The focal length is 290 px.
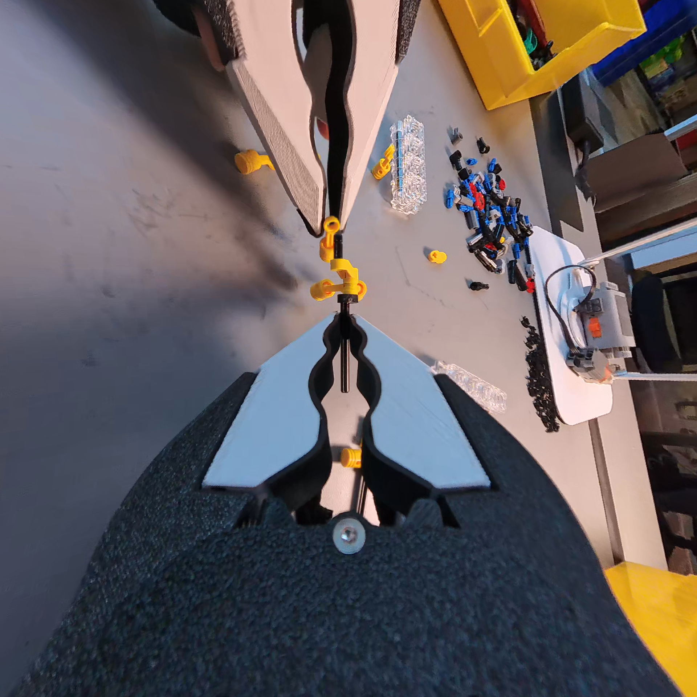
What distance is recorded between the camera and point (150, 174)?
0.132 metres

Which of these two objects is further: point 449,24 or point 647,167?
point 647,167

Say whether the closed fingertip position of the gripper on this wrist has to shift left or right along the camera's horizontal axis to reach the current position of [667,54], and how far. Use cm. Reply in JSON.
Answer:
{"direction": "right", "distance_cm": 453.9}

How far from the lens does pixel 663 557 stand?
16.20 inches

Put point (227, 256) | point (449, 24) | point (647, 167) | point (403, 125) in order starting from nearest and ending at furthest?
point (227, 256) → point (403, 125) → point (449, 24) → point (647, 167)

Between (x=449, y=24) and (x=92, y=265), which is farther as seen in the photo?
(x=449, y=24)

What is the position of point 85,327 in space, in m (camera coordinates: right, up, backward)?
(-0.101, 0.008, -0.112)

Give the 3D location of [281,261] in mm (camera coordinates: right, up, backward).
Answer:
(-37, 48, -161)

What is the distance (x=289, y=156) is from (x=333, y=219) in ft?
0.102

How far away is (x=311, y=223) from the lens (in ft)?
0.440

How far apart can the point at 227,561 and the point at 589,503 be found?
407 millimetres

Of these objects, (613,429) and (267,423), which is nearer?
(267,423)

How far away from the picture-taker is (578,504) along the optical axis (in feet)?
0.985

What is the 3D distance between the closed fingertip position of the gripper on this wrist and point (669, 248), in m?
4.018

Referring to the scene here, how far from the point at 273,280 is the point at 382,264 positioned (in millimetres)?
81

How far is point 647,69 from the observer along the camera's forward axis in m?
4.313

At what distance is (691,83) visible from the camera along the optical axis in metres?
4.258

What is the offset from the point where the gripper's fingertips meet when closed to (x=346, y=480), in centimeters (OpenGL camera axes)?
(-0.1, -8.8, -0.9)

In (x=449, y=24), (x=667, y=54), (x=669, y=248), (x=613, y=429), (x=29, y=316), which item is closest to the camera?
(x=29, y=316)

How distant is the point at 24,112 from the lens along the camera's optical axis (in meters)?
0.112

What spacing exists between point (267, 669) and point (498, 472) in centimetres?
5.5

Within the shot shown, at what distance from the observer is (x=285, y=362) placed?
102 millimetres

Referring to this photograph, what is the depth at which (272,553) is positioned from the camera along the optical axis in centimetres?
4.9

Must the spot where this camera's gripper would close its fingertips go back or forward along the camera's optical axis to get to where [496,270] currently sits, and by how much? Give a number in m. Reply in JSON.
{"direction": "forward", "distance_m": 0.129}

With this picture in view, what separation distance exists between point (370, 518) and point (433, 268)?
18.3cm

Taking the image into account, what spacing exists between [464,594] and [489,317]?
0.255m

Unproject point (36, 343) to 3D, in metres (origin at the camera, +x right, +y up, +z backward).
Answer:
(-0.111, 0.002, -0.104)
